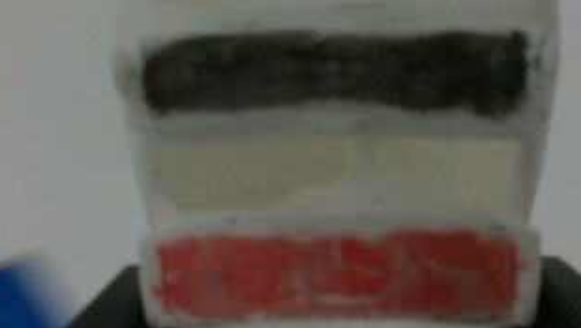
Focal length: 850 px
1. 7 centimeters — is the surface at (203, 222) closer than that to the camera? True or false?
False.
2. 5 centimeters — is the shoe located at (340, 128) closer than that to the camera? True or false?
False.
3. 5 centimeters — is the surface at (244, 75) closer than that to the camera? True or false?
False.
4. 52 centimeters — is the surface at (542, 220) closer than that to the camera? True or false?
True.
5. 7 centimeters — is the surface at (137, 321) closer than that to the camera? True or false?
False.
